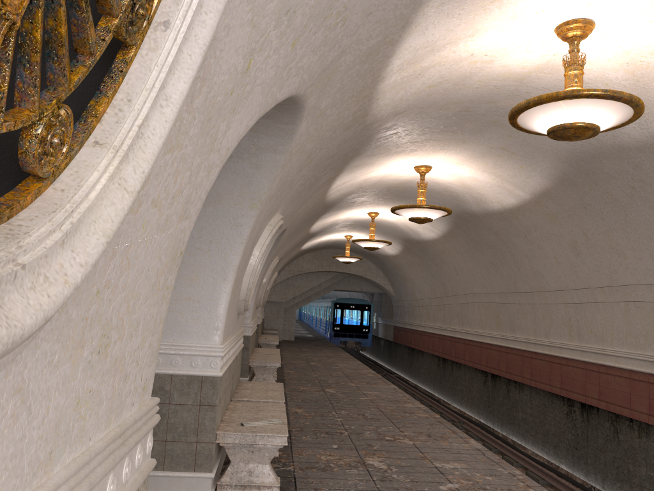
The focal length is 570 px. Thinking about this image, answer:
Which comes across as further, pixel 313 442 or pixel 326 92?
pixel 313 442

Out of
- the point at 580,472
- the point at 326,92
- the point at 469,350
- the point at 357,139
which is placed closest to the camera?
the point at 326,92

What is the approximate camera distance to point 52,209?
2.63ft

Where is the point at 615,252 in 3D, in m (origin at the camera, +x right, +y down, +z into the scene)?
(4.11, 0.10, 8.06)

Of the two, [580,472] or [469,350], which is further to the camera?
[469,350]

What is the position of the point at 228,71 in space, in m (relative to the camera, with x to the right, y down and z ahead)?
(-0.31, -0.54, 1.77)

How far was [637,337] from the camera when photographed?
8.03 metres

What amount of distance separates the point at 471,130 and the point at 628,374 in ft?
13.9

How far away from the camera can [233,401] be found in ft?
21.1

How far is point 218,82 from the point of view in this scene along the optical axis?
1714 millimetres

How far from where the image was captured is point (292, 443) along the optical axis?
6.61m

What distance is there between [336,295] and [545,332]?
113ft

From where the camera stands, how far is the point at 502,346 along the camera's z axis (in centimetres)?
1278

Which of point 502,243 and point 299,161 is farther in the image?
point 502,243

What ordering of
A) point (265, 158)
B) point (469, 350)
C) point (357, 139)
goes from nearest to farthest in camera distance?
point (265, 158) < point (357, 139) < point (469, 350)

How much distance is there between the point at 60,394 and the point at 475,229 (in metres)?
11.5

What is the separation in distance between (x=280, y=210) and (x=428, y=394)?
44.4 ft

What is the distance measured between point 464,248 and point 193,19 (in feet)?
42.0

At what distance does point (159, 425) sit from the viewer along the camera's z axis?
184 inches

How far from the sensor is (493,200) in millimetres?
10053

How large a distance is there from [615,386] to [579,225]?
2.47 m

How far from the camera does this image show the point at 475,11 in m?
4.11

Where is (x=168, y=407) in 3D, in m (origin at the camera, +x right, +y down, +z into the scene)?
(-1.31, 1.34, 4.69)
